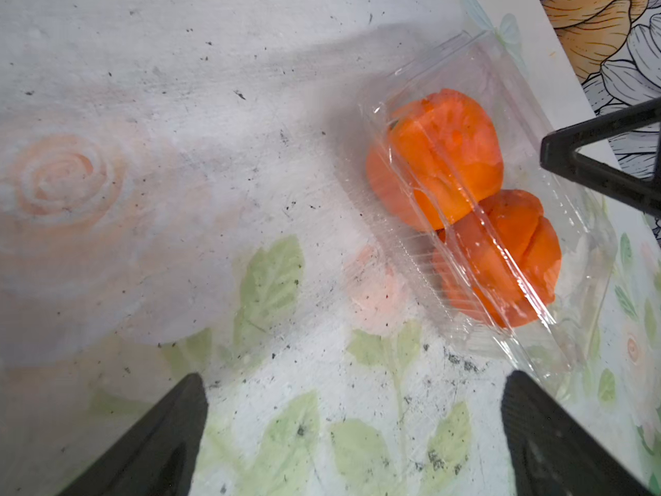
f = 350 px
Is the width of the orange fruit at [440, 135] too great for fingers that open to 5 cm? Write 1 for yes and 0 for no.
1

Camera directions only: what left/right, up/down and forward/back move takes the orange fruit at [440, 135] to the container at [461, 264]? Roughly is fine.
1 cm to the right; 7 cm down; 0 cm back.

